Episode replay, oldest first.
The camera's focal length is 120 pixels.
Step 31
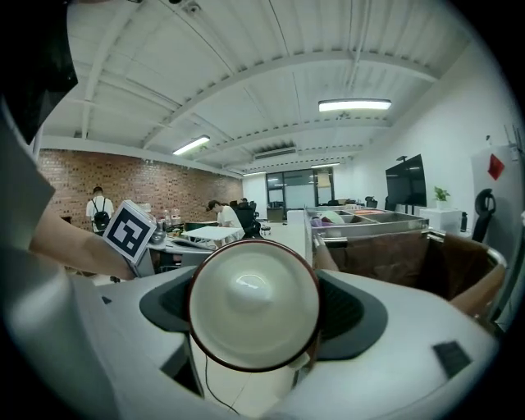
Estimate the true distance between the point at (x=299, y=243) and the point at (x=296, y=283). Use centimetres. about 332 cm
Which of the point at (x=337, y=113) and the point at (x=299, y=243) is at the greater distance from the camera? the point at (x=299, y=243)
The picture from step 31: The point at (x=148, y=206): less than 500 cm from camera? yep
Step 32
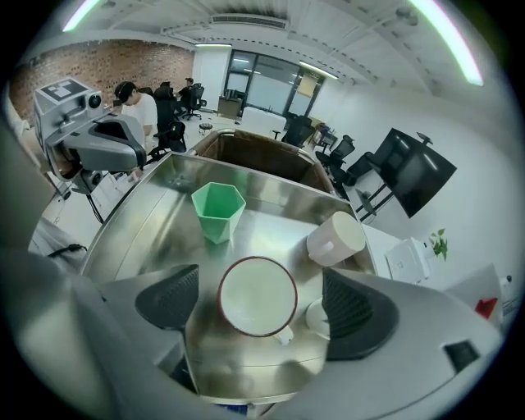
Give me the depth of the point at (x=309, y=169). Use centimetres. about 50 cm
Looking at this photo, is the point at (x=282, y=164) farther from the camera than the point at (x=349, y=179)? nope
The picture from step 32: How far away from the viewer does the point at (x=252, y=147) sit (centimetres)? about 49 cm
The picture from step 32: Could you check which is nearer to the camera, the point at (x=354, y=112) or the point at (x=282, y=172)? the point at (x=282, y=172)
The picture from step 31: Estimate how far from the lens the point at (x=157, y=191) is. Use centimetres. about 275 cm
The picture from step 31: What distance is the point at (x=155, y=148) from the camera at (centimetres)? about 254 cm
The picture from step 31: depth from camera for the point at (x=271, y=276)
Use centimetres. about 9 cm
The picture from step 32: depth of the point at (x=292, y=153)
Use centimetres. about 49 cm
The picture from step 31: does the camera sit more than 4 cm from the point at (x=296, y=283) yep
